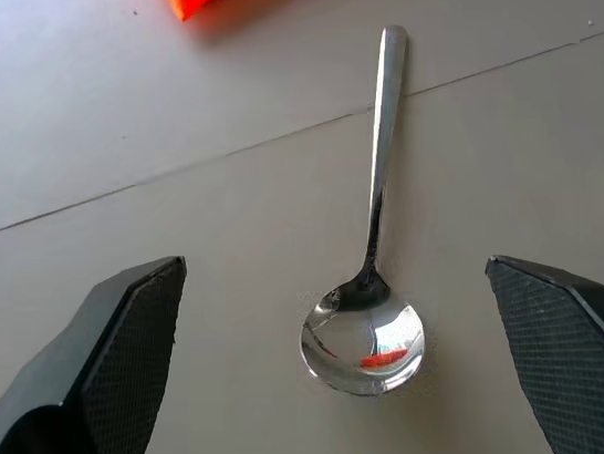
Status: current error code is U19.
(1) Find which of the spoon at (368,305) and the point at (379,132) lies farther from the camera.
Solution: The point at (379,132)
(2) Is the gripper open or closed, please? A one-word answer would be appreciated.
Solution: Open
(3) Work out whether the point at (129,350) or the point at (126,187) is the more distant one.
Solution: The point at (126,187)
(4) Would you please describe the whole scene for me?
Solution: A shiny metal utensil with a round bowl and a long handle lies on a pale, flat surface crossed by a thin dark line. Two dark, textured gripper fingers come in from the lower left and right edges. Part of a brightly coloured object is just visible at the top edge.
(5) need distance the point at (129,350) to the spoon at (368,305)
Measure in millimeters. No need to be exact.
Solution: About 122 millimeters
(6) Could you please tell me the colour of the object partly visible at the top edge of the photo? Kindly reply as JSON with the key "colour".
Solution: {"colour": "orange-red"}
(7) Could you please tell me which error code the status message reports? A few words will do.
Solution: Error code U19
